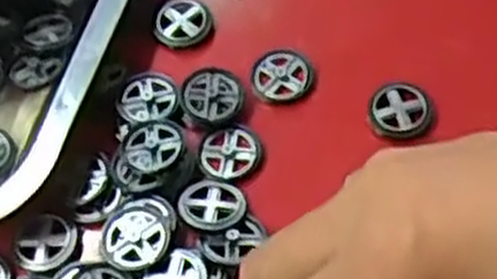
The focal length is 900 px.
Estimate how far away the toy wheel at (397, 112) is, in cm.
38.5
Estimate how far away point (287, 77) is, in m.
0.396
